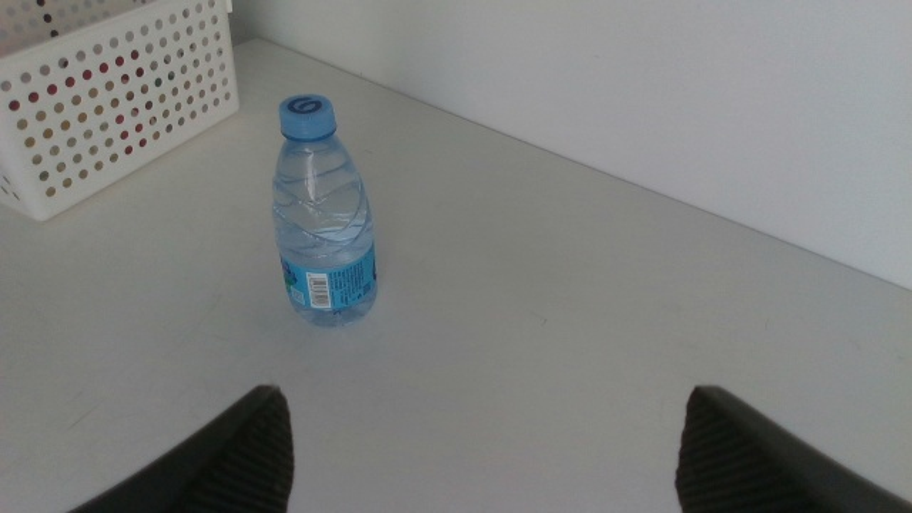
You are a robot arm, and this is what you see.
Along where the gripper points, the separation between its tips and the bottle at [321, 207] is 0.290m.
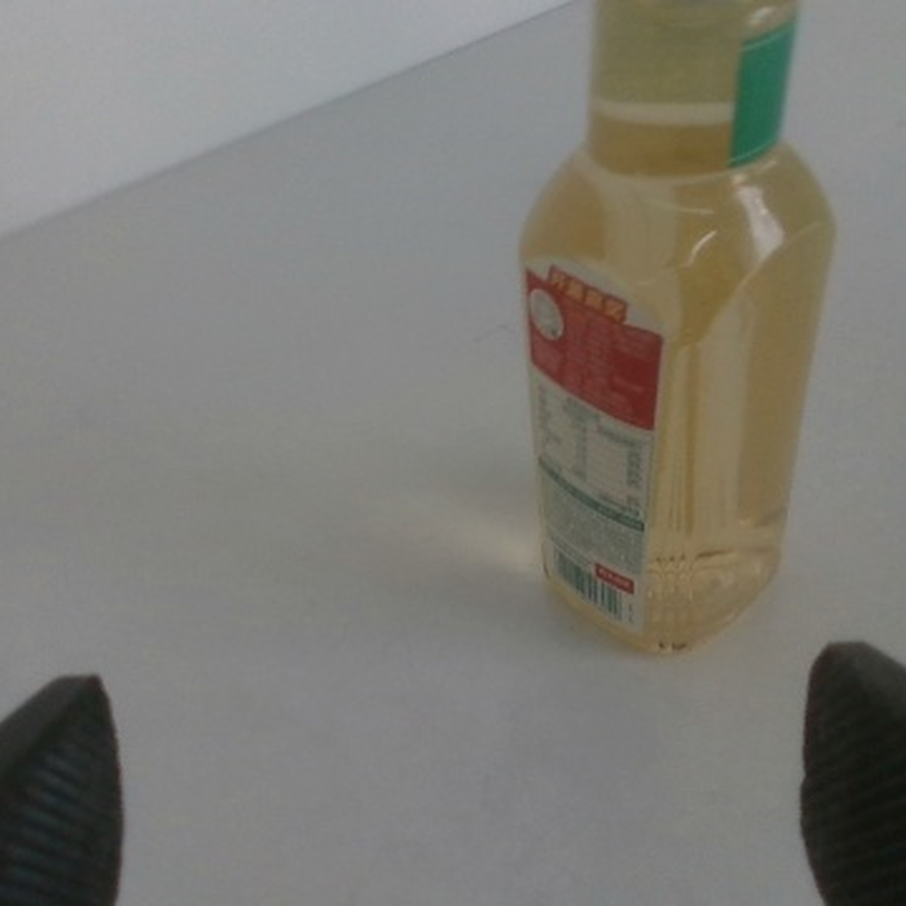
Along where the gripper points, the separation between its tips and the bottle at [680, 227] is 0.136m.
